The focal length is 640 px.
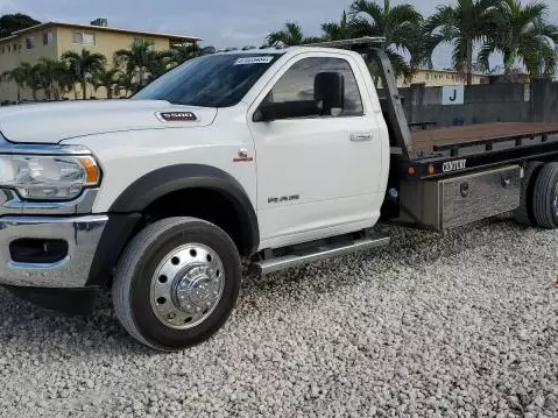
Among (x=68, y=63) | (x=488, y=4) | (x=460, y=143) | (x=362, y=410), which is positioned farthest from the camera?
(x=68, y=63)

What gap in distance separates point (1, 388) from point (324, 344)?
6.45ft

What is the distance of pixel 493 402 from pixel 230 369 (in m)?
1.51

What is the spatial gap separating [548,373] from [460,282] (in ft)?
5.76

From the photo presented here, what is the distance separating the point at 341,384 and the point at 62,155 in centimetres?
205

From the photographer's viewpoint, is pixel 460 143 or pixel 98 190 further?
pixel 460 143

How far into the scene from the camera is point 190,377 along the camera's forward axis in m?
3.82

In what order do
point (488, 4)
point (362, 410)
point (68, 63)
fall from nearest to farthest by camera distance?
point (362, 410), point (488, 4), point (68, 63)

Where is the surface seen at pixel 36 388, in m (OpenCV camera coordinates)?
(-1.39, 1.03, 3.74)

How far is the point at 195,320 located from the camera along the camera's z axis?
414cm

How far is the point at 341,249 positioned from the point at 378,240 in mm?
467

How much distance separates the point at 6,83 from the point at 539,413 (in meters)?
59.7

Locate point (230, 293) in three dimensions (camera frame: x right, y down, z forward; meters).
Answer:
(-0.32, 0.56, 4.27)

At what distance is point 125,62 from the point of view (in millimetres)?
43809

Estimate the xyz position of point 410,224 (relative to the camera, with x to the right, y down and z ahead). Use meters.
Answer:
(1.16, 0.13, 5.66)

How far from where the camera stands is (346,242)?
17.2ft

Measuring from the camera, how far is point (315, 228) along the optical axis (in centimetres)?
495

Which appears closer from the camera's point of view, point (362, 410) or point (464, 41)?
point (362, 410)

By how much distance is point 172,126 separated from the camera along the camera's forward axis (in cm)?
410

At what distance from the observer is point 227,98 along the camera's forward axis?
4.59 meters

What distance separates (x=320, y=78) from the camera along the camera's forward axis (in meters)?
4.55

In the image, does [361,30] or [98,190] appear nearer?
[98,190]

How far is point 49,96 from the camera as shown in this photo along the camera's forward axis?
46.7 meters
